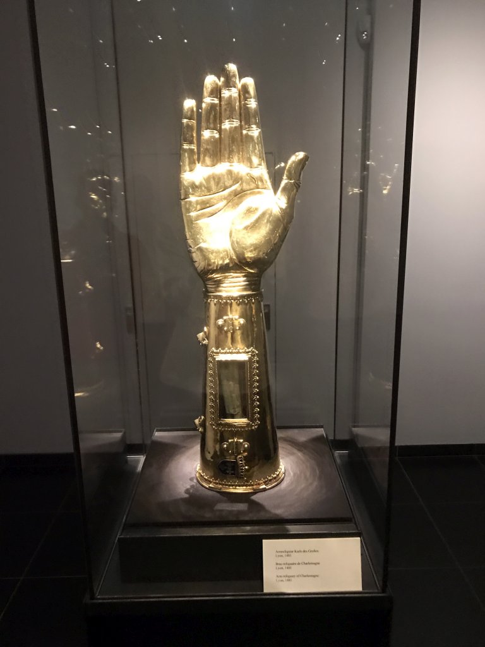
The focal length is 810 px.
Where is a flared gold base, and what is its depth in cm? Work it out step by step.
Location: (240, 482)
Edges: (199, 483), (281, 480)
Span in the image = sqrt((281 - 199)^2 + (483 - 480)^2) = 82 px
Physical span ≈ 16.8 cm
Distance = focal length * physical span / span in the image = 810 * 16.8 / 82 = 166.0 cm
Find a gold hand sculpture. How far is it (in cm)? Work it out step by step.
Location: (235, 277)
Edges: (229, 63), (242, 490)
Span in the image = sqrt((242 - 229)^2 + (490 - 63)^2) = 427 px
Physical span ≈ 83.4 cm
Distance = focal length * physical span / span in the image = 810 * 83.4 / 427 = 158.2 cm
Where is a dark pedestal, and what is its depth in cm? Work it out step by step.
Location: (225, 520)
Edges: (118, 539), (341, 485)
Span in the image = sqrt((341 - 118)^2 + (539 - 485)^2) = 229 px
Physical span ≈ 44.4 cm
Distance = focal length * physical span / span in the image = 810 * 44.4 / 229 = 157.0 cm
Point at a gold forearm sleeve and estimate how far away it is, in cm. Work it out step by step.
Location: (237, 398)
Edges: (233, 295), (241, 491)
Span in the image = sqrt((241 - 233)^2 + (491 - 295)^2) = 196 px
Physical span ≈ 39.0 cm
Distance = focal length * physical span / span in the image = 810 * 39.0 / 196 = 161.2 cm
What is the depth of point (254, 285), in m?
1.61
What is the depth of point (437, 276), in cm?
199.8
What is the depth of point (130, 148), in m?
1.71
